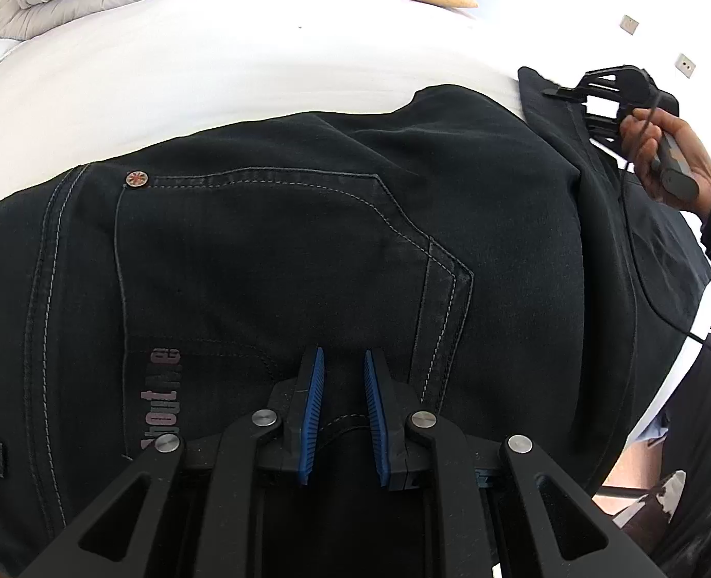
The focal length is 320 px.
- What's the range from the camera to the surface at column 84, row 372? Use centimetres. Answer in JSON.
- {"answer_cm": 8.6}
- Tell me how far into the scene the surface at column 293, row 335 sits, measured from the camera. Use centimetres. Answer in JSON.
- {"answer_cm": 12.4}
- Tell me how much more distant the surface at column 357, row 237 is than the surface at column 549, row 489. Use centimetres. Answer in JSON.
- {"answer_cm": 7.9}
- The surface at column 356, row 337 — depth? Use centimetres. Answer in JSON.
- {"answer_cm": 12.9}
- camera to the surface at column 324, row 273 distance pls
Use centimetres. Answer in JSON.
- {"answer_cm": 13.0}
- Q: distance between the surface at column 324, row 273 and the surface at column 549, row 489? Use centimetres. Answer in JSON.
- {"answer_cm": 11.0}
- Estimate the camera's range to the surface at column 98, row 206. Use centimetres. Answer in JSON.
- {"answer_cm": 11.2}
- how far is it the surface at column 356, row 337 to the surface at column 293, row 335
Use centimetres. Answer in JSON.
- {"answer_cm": 2.5}
